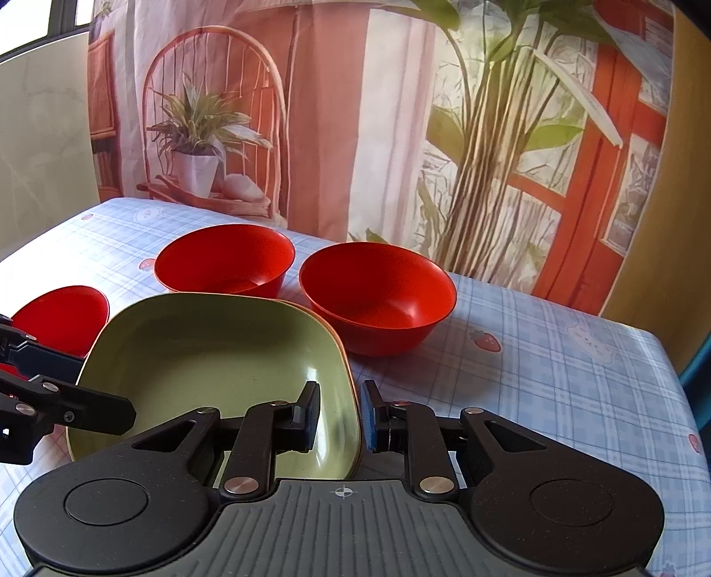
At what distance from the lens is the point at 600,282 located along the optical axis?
33.8cm

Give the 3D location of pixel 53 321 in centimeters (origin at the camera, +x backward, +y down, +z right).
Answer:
(-20.3, 0.9, -23.8)

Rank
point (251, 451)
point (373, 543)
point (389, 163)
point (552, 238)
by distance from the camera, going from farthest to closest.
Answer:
point (389, 163) > point (552, 238) > point (251, 451) > point (373, 543)

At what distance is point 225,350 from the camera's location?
7.95 inches

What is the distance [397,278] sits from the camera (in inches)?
11.43

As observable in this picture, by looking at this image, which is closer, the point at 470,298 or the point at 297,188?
the point at 470,298

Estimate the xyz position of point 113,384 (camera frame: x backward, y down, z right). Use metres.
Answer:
(-0.157, 0.042, -0.129)

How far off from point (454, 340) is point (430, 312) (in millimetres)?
39

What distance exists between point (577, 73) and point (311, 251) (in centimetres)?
39.9

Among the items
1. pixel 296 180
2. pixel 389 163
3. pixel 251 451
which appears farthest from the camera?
pixel 296 180

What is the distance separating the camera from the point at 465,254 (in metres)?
0.440

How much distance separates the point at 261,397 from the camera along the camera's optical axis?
0.185 m

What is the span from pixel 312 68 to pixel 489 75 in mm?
242

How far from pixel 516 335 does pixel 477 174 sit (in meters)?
0.212

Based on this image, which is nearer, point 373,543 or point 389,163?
point 373,543

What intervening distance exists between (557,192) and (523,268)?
0.114 metres

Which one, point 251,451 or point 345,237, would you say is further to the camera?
point 345,237

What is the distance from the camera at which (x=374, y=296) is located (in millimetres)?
296

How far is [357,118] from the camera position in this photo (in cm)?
40.3

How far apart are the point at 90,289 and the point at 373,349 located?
0.743 feet

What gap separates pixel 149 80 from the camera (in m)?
0.505

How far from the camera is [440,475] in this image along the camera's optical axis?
6.0cm

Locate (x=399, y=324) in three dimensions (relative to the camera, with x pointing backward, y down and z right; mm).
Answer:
(-281, 12, 52)
